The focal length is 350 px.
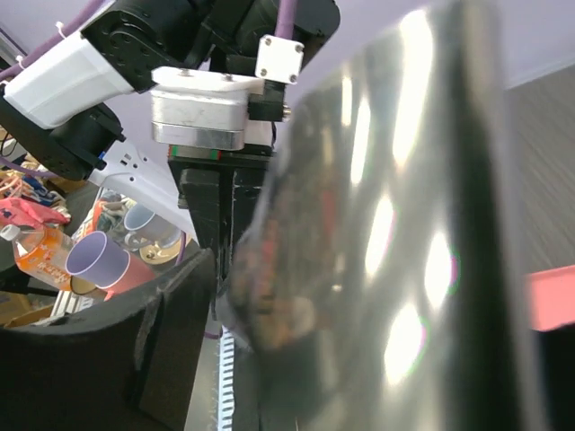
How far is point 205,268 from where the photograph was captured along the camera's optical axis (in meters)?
0.132

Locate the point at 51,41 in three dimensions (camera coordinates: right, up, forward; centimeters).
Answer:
(-20.5, 15.0, 30.1)

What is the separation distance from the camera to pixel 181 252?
73.9cm

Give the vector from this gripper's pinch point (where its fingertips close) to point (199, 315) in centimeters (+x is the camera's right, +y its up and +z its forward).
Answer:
(-2.9, -1.8, -2.5)

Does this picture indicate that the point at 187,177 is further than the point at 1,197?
No

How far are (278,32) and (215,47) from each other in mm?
77

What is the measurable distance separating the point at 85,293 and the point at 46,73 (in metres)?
0.525

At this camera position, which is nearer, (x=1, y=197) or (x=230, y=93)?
(x=230, y=93)

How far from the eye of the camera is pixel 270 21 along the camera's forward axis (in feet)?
0.680

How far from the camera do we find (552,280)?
17.64 inches

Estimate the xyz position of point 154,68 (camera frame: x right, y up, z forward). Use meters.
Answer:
(-0.096, 0.104, 0.249)

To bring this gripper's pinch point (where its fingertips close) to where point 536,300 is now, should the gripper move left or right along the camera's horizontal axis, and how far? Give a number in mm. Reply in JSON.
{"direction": "right", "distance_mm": 319}

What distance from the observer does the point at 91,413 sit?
0.209 ft

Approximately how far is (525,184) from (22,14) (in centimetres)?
84.6

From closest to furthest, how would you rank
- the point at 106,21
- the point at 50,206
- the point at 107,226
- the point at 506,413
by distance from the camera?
the point at 506,413, the point at 106,21, the point at 107,226, the point at 50,206

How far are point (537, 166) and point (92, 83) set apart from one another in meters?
0.618

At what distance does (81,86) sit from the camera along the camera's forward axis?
0.988ft

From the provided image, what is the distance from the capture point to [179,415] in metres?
0.104

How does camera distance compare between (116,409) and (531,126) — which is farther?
(531,126)

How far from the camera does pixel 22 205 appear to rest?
2.277 meters

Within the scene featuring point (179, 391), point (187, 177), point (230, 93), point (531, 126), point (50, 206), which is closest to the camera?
point (179, 391)

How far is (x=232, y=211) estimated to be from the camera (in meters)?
0.224

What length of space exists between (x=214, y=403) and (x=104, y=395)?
0.541 m

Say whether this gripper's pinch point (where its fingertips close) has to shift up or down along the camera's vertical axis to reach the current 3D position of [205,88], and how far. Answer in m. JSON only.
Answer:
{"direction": "up", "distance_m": 0.072}

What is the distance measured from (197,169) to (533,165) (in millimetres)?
568

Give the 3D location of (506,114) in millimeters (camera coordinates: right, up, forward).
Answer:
(396, 184, 635)

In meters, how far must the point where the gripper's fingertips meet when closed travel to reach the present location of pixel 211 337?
0.511
